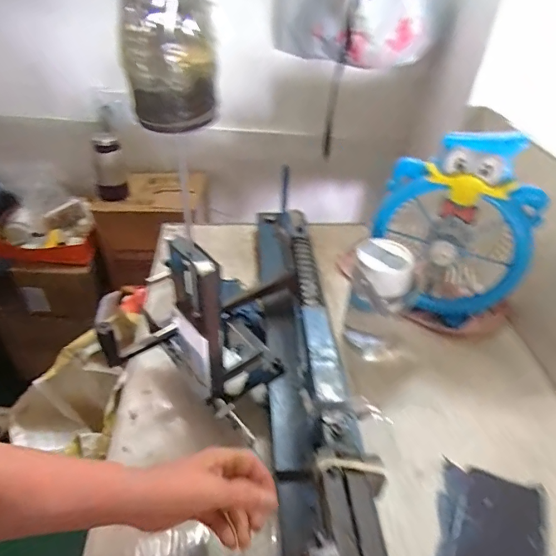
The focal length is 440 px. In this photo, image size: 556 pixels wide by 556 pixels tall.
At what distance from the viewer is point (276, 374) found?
0.561 meters

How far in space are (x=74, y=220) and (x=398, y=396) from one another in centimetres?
101.8

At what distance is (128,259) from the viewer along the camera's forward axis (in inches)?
48.46

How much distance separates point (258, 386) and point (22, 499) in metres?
0.281

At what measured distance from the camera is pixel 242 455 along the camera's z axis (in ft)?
1.364

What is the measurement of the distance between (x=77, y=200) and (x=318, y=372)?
1.045 meters

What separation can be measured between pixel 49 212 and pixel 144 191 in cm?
26.3

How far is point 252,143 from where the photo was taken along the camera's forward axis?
1.203 meters

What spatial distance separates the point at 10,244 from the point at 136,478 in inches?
39.56

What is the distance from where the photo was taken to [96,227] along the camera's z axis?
3.861ft

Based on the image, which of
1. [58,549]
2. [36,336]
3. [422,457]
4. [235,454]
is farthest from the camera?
[36,336]

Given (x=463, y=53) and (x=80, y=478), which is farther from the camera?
(x=463, y=53)

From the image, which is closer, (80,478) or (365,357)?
(80,478)

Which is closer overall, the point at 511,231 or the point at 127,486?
the point at 127,486

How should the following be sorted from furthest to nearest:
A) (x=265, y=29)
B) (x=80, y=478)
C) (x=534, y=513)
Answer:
1. (x=265, y=29)
2. (x=534, y=513)
3. (x=80, y=478)

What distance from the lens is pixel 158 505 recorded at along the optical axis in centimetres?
36.6

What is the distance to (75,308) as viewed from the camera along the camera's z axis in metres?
1.320

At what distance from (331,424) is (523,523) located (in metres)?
0.258

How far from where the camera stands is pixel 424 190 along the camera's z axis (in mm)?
633

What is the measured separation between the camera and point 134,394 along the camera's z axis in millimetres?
598

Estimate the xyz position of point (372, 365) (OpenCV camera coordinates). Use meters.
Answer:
(0.142, 0.132, 0.659)

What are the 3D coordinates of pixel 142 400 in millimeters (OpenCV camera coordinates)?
(-182, 165, 590)

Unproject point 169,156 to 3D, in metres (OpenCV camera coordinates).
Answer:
(-0.306, -0.343, 1.218)
